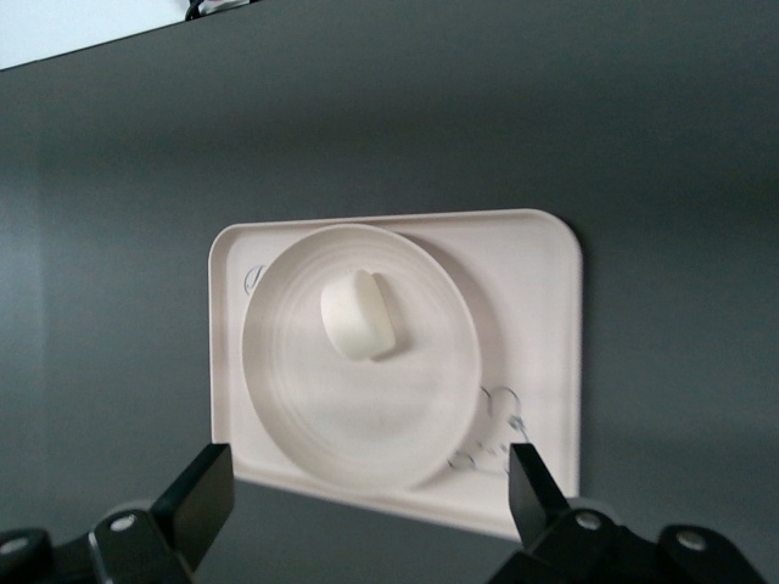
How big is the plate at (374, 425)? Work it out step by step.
True size ≈ 20.8 cm
Edges: (327, 226), (395, 489)
Size in the image = √((395 − 327)² + (489 − 226)²) = 272 px
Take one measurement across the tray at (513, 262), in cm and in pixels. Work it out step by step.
True size ≈ 22.9 cm
Edges: (395, 217), (395, 512)
Size in the image = 512 − 217 = 295 px
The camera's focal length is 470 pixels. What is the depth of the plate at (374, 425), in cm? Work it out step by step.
Distance from the camera = focal length × true size ÷ size in the image = 470 × 20.8 ÷ 272 = 35.9 cm
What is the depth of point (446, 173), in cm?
34.1
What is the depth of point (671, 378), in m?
0.292
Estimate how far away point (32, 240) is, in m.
0.521
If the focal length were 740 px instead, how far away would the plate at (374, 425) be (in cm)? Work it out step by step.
Distance from the camera = focal length × true size ÷ size in the image = 740 × 20.8 ÷ 272 = 56.6 cm
